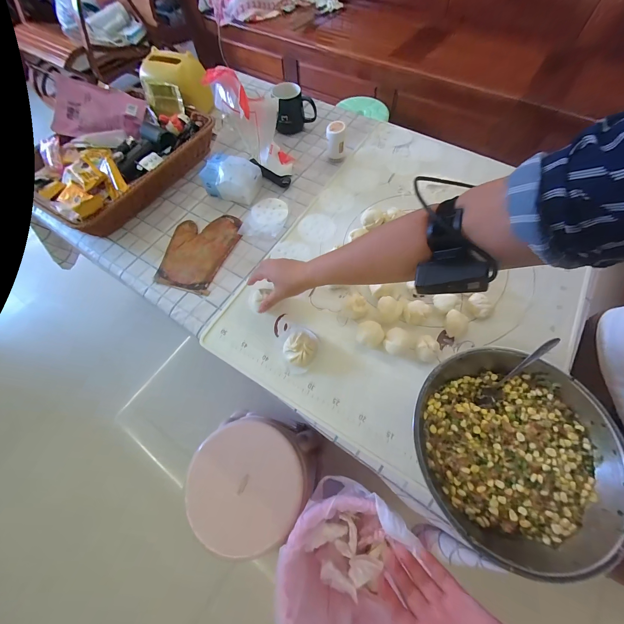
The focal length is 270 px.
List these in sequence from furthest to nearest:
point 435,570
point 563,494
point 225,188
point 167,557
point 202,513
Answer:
point 167,557, point 225,188, point 202,513, point 563,494, point 435,570

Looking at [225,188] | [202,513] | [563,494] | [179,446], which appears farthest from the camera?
[179,446]

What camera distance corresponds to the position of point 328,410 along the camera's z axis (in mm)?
454

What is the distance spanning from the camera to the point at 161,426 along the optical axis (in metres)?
1.345

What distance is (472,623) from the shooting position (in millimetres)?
245

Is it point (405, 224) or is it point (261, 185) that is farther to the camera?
point (261, 185)

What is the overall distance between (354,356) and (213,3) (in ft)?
6.607

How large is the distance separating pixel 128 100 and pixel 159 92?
0.437 ft

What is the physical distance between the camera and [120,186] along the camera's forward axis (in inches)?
24.32

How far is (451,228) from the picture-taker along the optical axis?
28.4 centimetres

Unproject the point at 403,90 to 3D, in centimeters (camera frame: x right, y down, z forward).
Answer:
(40.0, -96.8, 117.6)

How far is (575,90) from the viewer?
1.045m

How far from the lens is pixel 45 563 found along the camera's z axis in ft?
2.960

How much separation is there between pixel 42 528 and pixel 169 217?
1.213 m

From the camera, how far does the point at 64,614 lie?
84.2 centimetres

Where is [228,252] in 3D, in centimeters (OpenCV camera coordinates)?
(-18.8, -13.5, 60.7)

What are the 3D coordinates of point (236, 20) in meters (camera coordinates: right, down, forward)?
(-0.393, -1.511, 1.395)

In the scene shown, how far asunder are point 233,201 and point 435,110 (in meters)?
1.112

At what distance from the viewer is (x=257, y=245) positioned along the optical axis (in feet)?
2.007

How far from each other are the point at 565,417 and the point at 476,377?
0.394ft

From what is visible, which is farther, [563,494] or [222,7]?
[222,7]

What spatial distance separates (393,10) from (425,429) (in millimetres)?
1922

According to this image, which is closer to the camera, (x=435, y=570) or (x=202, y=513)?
(x=435, y=570)
